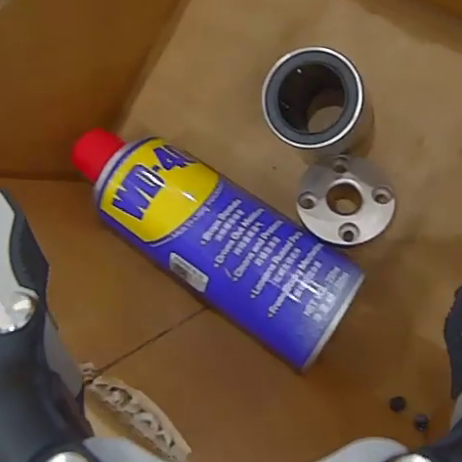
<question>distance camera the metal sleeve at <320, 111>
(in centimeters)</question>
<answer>approx. 29.0 cm</answer>
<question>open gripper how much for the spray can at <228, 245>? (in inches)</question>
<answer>approx. 2.4 in</answer>
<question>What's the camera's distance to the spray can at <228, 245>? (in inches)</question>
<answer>approx. 9.7 in</answer>
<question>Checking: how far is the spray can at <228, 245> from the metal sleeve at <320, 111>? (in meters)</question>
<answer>approx. 0.103 m</answer>
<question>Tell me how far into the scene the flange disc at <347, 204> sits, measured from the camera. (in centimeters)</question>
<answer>approx. 27.5 cm</answer>
